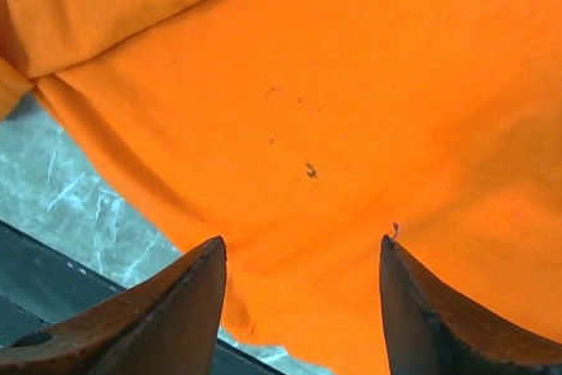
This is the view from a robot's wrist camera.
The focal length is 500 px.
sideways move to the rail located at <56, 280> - 7.4 inches to the left
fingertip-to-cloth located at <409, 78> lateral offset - 1.8 inches to the right
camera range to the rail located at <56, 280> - 14.3 inches
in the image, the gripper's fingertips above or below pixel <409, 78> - below
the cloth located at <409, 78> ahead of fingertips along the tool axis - 4.0 inches
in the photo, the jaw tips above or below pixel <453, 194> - below
